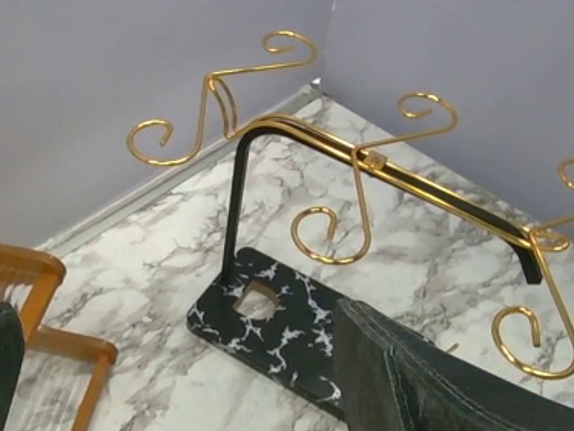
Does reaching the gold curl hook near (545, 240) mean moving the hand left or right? Hmm, right.
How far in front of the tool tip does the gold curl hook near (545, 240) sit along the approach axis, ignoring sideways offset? Looks like 8.3in.
